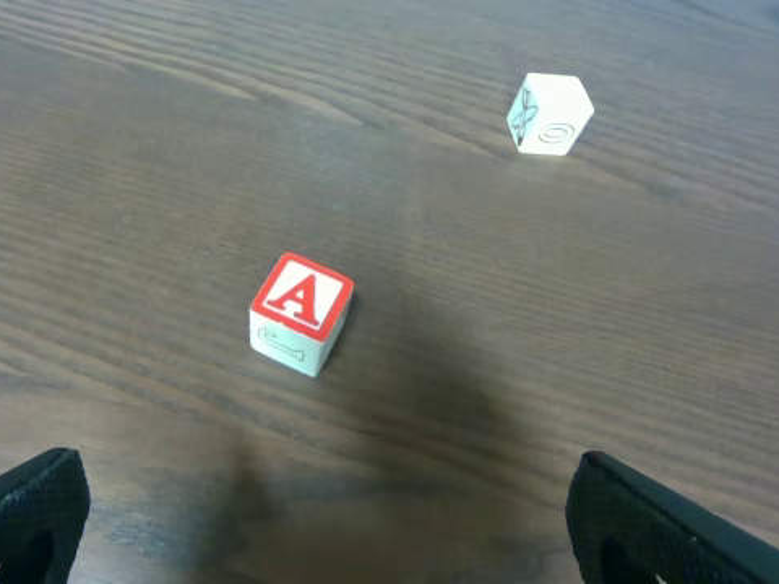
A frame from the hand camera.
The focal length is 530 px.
am I lined up on the cube at pixel (299, 307) to within 30 mm
Reply YES or NO. -> YES
